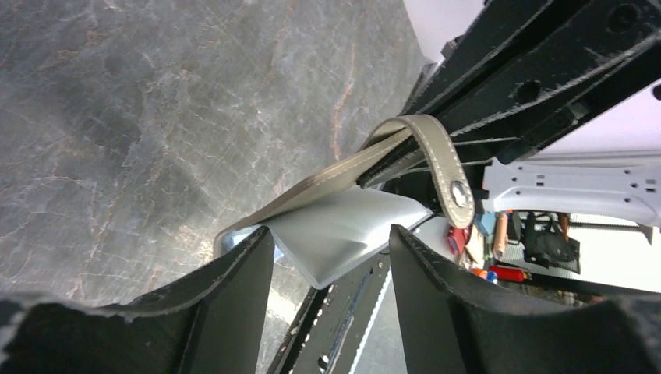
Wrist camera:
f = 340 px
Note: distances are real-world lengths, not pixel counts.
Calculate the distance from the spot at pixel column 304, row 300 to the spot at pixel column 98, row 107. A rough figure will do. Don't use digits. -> eleven inches
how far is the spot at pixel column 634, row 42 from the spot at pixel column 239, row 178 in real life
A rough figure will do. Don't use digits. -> twelve inches
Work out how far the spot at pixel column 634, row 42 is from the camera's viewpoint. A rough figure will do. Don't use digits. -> four inches
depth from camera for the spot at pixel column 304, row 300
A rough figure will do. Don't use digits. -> sixteen inches
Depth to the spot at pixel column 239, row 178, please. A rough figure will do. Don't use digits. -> thirteen inches
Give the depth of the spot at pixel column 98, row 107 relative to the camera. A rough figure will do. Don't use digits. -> nine inches
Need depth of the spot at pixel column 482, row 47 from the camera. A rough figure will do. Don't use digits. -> five inches
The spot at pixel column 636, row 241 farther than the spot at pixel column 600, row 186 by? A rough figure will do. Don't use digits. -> one hundred twenty-one inches
